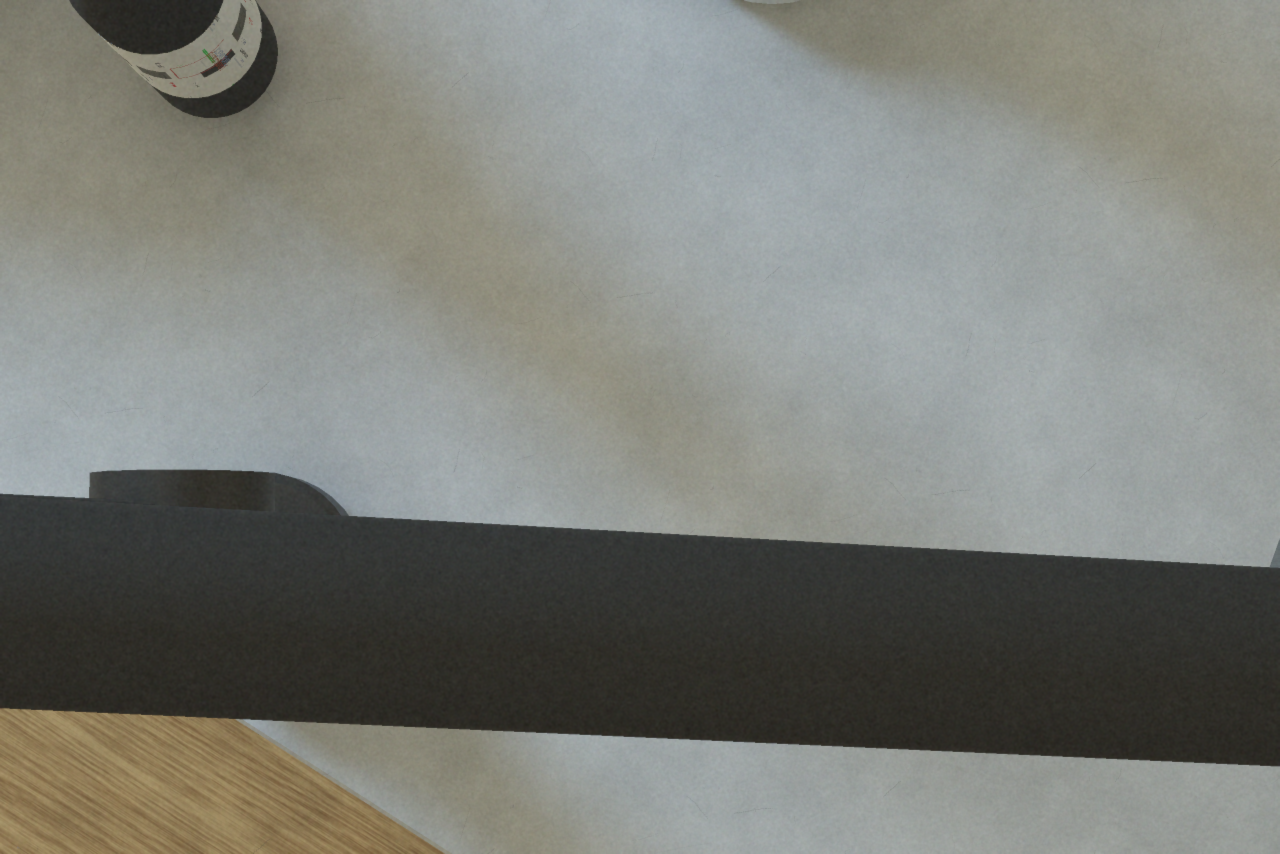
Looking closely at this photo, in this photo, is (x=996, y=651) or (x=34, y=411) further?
(x=34, y=411)

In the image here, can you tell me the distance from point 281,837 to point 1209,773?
933 millimetres

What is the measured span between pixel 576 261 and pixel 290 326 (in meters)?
0.132

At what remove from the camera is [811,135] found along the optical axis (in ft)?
3.036

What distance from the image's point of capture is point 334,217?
3.028 feet

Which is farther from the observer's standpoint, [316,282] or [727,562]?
[316,282]

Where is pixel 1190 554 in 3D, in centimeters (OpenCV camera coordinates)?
(24.7, 5.7, 91.2)

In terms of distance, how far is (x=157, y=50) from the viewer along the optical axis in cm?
80.7

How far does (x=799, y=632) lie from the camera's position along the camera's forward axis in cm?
49.3

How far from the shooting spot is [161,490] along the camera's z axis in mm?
708

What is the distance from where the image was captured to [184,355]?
3.015 feet

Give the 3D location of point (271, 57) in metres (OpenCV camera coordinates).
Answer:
(-0.166, -0.166, 0.915)

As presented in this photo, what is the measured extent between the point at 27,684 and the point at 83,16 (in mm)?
383

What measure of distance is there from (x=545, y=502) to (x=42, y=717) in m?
0.882

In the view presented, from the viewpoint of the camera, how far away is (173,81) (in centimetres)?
85.6

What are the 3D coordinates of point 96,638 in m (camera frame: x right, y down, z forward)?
(-0.127, 0.049, 0.476)

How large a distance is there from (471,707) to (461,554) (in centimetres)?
3.7

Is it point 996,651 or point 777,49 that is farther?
point 777,49

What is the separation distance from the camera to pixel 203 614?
478 mm

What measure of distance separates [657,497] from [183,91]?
272 millimetres

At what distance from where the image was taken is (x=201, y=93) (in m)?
0.880
